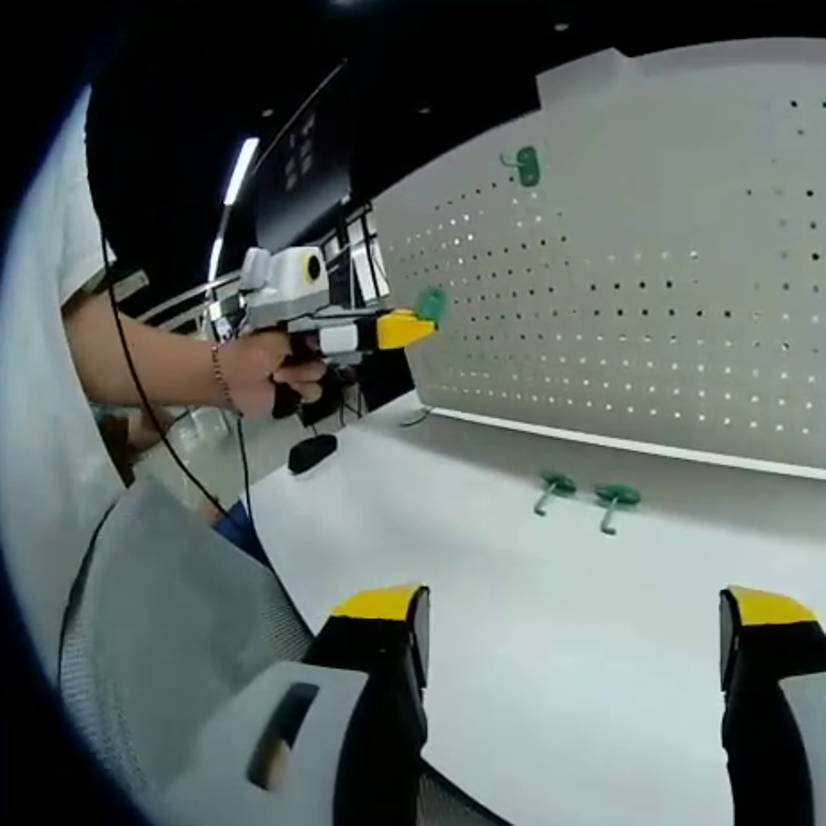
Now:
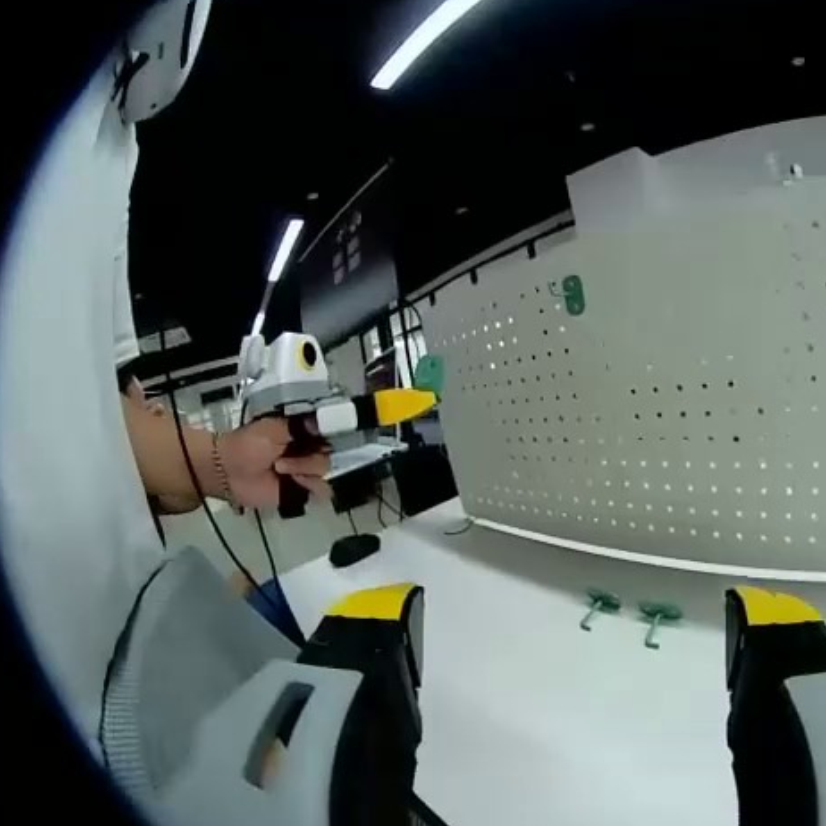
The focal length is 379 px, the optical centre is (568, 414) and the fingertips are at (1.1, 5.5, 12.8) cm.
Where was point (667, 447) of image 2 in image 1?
[629, 344]
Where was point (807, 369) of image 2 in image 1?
[779, 276]
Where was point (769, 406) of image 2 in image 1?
[737, 310]
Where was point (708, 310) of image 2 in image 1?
[675, 201]
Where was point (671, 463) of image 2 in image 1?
[633, 360]
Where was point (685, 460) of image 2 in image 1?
[647, 358]
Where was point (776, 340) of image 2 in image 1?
[748, 242]
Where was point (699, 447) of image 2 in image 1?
[663, 346]
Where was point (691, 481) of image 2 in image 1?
[652, 373]
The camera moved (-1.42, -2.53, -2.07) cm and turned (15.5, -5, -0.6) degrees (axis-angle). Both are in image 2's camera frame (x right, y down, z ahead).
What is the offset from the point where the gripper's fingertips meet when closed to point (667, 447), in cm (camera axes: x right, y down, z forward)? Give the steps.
Match in image 1: (629, 344)
Lens distortion: too large to triangulate
Depth by eye ≈ 37.8 cm
Right of the camera ≈ 10.2 cm
Down from the camera ≈ 3.4 cm
Offset = (right, down, depth) − fingertips = (10.2, 3.4, 37.8) − (1.1, 5.5, 12.8) = (9.1, -2.1, 25.0) cm
Between the fingers? no
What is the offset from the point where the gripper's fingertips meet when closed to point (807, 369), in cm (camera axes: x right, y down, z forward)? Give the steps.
Match in image 1: (779, 276)
Lens distortion: too large to triangulate
Depth by eye ≈ 27.6 cm
Right of the camera ≈ 20.4 cm
Down from the camera ≈ -3.9 cm
Offset = (right, down, depth) − fingertips = (20.4, -3.9, 27.6) − (1.1, 5.5, 12.8) = (19.3, -9.4, 14.8) cm
Between the fingers? no
